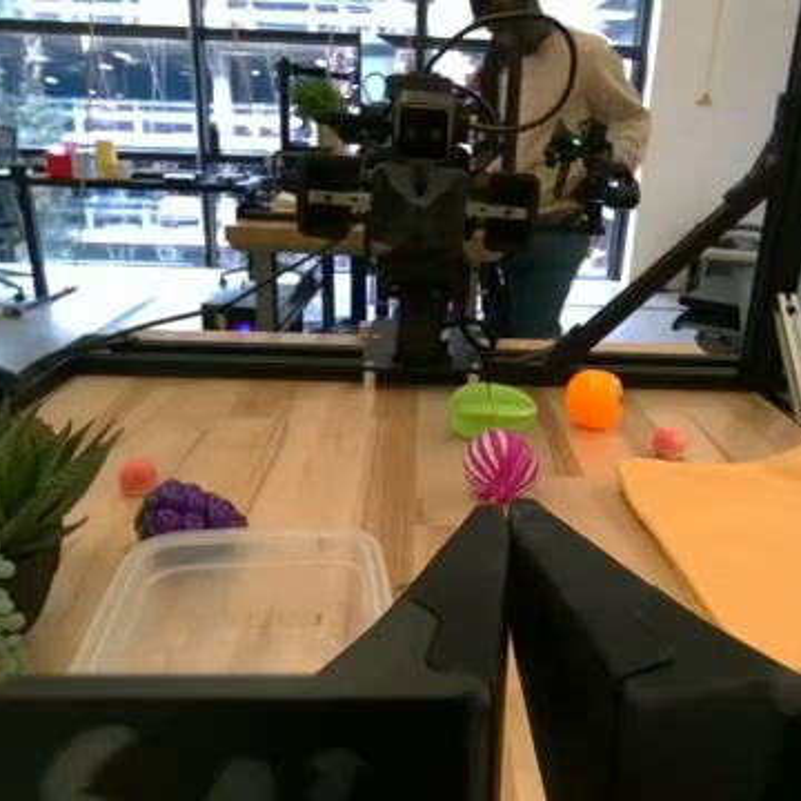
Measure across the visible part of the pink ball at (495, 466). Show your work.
Actual size ≈ 5.0 cm
Edges: (466, 466), (537, 466)
Size in the image = 537 − 466 = 71 px
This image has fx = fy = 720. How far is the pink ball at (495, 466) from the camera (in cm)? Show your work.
Depth = focal length × actual size ÷ size in the image = 720 × 5.0 ÷ 71 = 50.7 cm
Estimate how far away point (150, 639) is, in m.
0.335
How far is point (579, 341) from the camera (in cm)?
76.8
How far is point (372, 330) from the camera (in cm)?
84.8
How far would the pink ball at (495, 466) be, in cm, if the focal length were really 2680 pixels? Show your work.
Depth = focal length × actual size ÷ size in the image = 2680 × 5.0 ÷ 71 = 188.7 cm
